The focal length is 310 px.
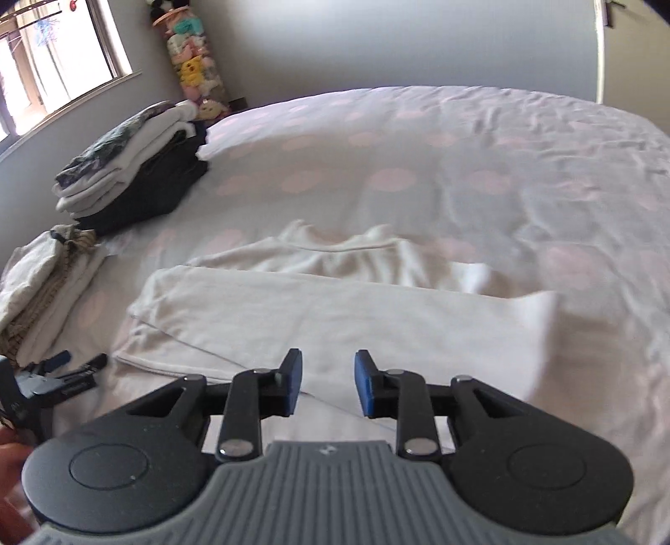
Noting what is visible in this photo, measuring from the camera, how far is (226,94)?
1.81m

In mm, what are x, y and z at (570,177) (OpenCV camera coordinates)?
(394, -170, 378)

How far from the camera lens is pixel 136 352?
1.045 ft

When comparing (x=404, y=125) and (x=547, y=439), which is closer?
(x=547, y=439)

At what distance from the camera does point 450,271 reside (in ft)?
1.02

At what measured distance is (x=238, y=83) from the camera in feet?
5.76

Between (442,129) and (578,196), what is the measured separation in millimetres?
328

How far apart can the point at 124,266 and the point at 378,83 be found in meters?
1.68

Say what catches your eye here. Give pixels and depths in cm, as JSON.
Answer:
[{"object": "white long-sleeved soft garment", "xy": [335, 310], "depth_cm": 30.8}]

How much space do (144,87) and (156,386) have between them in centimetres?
195.2

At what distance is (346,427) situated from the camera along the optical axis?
8.86 inches

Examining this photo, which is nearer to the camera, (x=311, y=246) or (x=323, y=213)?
(x=311, y=246)

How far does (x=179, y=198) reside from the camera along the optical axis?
0.58 meters

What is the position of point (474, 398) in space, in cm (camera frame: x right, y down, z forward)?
(4.0, 3.1, 7.5)

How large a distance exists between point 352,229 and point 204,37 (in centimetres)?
204.7

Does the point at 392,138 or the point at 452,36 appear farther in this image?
the point at 452,36

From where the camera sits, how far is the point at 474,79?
133.0 cm

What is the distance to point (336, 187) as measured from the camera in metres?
0.48
